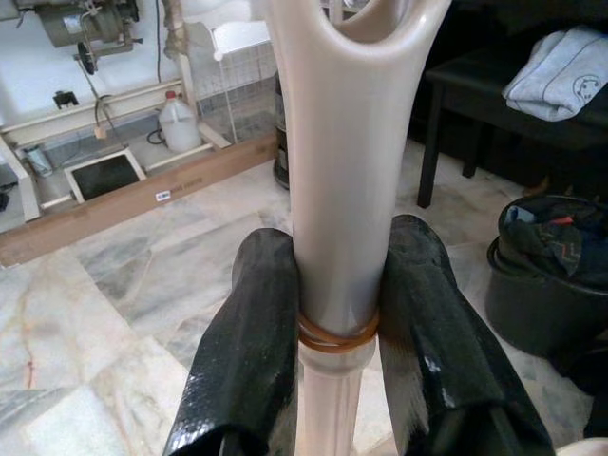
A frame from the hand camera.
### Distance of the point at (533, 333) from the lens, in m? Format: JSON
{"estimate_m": 0.831}

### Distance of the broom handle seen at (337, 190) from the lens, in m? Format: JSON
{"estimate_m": 0.070}

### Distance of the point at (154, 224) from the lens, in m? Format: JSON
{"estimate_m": 1.306}

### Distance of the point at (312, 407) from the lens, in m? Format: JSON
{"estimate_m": 0.122}

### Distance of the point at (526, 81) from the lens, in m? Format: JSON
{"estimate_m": 0.790}

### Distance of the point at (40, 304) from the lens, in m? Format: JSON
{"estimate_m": 1.079}

